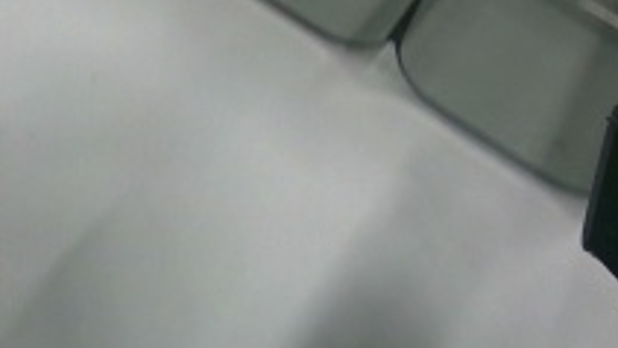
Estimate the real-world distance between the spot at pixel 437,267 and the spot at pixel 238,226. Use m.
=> Around 0.041 meters, point to point.
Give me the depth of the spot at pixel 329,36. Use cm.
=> Approximately 15.5 centimeters.
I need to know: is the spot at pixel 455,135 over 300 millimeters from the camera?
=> No.
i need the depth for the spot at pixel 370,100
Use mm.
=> Maybe 150 millimeters.
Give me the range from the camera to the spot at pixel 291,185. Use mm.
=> About 134 millimeters from the camera.
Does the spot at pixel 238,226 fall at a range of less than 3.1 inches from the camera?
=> No.
